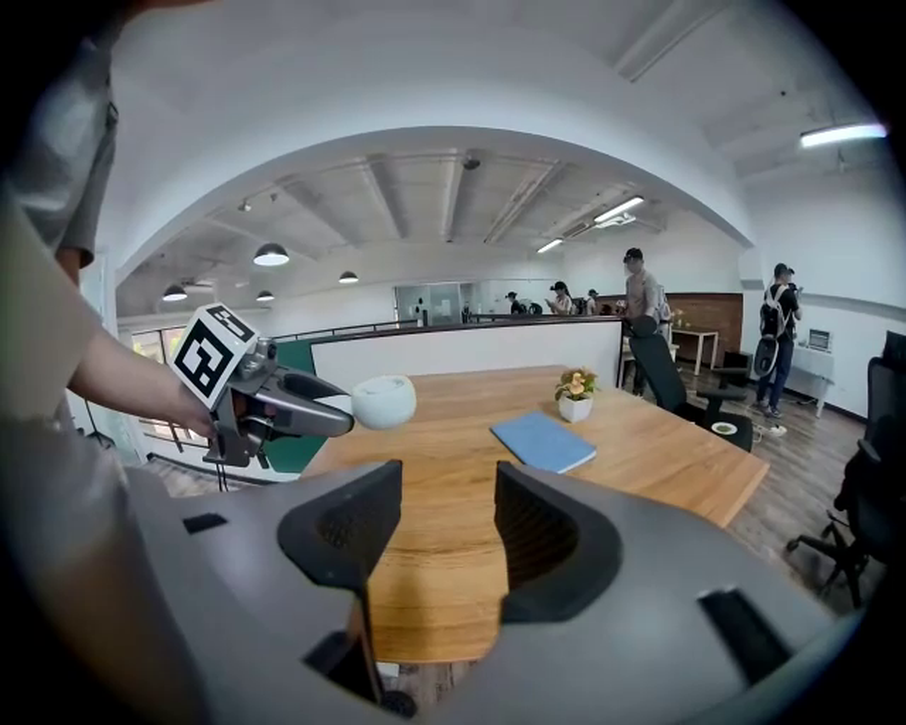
The width across the fan works out to 7 cm.
In this image, the depth of the fan is roughly 22 cm.
